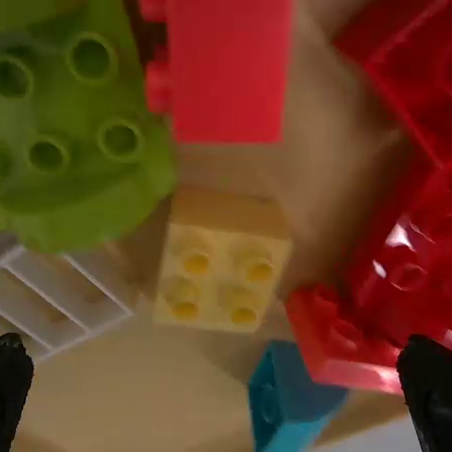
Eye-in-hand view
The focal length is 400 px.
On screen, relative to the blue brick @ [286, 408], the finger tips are higher.
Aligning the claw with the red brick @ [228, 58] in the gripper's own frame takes 0 centimeters right and 7 centimeters up.
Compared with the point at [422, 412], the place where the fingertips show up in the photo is higher.
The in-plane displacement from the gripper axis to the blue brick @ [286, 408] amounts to 3 centimeters right and 5 centimeters down.
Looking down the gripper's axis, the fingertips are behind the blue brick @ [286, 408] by 2 centimeters.
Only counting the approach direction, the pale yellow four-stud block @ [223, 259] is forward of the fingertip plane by 2 centimeters.
